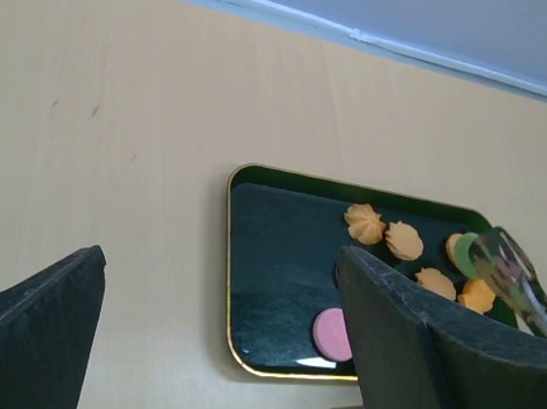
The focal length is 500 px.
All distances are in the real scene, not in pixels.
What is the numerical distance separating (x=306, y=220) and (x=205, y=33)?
22.4 centimetres

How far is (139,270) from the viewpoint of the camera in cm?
37.8

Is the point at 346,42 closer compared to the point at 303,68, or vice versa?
the point at 303,68

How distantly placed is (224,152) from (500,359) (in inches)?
16.12

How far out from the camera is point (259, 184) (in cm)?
45.9

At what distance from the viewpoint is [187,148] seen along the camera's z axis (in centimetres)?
44.4

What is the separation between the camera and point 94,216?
0.380m

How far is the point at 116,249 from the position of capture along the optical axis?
378 millimetres

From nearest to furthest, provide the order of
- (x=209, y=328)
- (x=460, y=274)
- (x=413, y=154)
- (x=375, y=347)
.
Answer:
(x=375, y=347) → (x=209, y=328) → (x=460, y=274) → (x=413, y=154)

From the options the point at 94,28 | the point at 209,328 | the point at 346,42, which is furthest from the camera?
the point at 346,42

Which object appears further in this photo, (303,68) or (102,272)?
(303,68)

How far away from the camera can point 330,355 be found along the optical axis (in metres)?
0.411

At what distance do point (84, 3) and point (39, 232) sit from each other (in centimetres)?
23.9

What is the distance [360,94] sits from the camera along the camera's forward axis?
1.907 ft

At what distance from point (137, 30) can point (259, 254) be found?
9.84 inches

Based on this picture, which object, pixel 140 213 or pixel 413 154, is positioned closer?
pixel 140 213

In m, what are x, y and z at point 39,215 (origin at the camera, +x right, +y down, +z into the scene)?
(-0.177, 0.008, 0.362)

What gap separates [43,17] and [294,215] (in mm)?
294

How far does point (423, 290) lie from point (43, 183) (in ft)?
1.121

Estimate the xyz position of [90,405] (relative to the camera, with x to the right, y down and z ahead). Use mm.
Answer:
(-123, 136, 324)

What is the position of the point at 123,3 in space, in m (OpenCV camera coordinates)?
(-0.150, -0.202, 0.482)

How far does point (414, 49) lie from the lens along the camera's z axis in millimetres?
691

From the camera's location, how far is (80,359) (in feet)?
0.408
